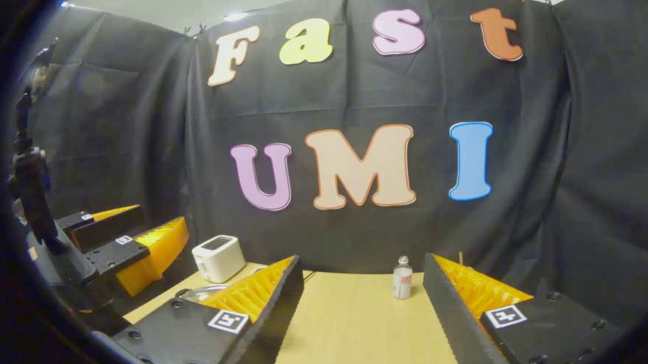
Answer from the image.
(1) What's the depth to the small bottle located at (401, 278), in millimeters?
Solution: 647 mm.
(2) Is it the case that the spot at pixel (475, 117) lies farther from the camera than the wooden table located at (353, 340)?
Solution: Yep.
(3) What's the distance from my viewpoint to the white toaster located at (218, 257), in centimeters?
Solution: 82.9 cm.
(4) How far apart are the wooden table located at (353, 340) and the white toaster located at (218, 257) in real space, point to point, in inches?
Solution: 23.5 in.
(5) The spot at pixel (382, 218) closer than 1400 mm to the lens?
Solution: Yep.
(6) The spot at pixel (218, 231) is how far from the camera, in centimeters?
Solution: 102.2 cm.
